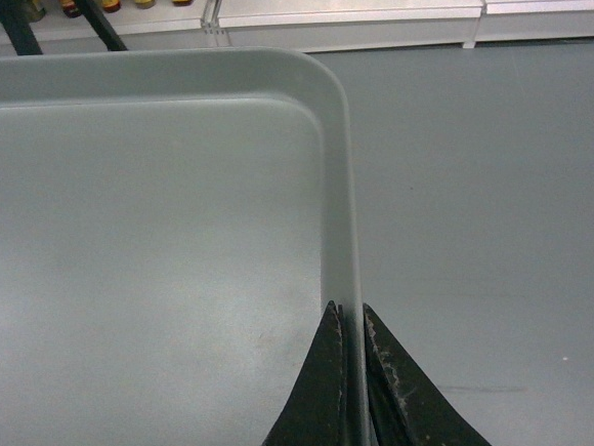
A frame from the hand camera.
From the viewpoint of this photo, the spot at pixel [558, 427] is 30.8in away.
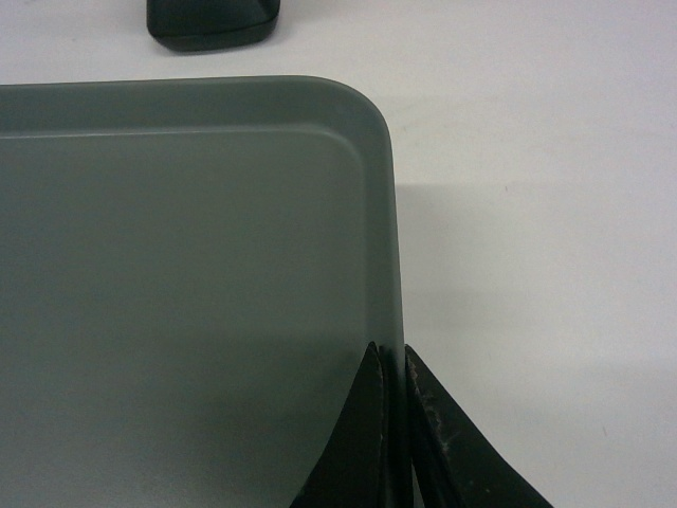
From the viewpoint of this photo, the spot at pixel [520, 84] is 10.8in away.
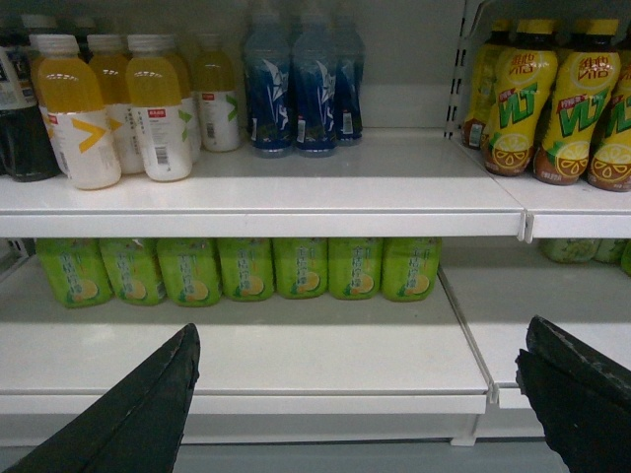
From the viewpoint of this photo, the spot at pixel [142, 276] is 27.1in away.
